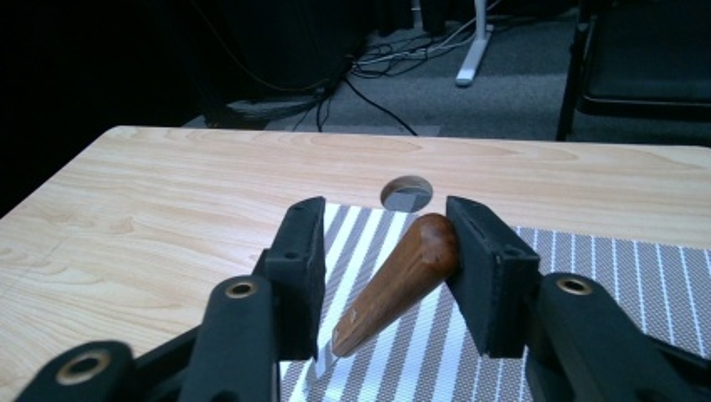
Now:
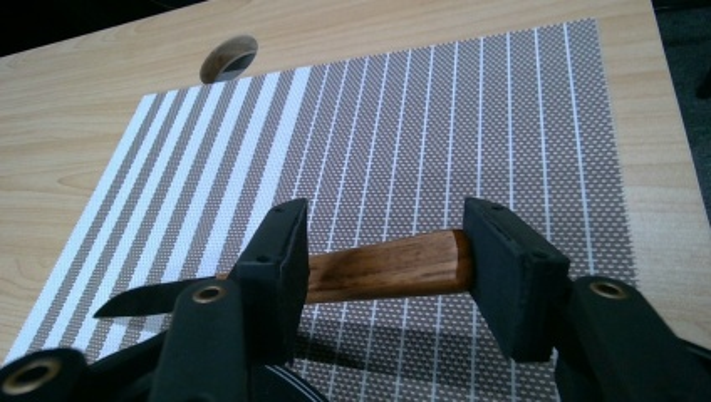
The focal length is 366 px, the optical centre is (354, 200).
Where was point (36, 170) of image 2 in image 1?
[225, 240]
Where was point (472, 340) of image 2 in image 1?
out of view
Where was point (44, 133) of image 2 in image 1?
[230, 208]
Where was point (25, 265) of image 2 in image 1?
hidden
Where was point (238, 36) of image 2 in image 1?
[413, 175]
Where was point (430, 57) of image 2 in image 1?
[591, 245]
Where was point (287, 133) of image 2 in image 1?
hidden
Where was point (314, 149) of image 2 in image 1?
hidden
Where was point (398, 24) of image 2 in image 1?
[559, 208]
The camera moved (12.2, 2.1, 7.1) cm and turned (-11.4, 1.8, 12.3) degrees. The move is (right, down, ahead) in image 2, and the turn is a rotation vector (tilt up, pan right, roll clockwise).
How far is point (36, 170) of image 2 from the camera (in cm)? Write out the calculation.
Match in image 1: (225, 240)
Lens distortion: small
Corrected for the turn = (225, 240) rotated by (11.4, -1.8, -12.3) degrees = (217, 195)
Disparity in x = 217 - 36 = 181 px
Pixels from centre = 217 - 354 = -137 px
Depth = (focal length × move right - pixels from centre × move ahead) / disparity = (366 × 12.2 - (-137) × 7.1) / 181 = (4465.2 - (-972.7)) / 181 = 5437.9 / 181 = 30.0 cm
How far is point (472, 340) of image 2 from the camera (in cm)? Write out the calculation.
Match in image 1: out of view, so can't triangulate
Depth by eye ≈ 12.9 cm
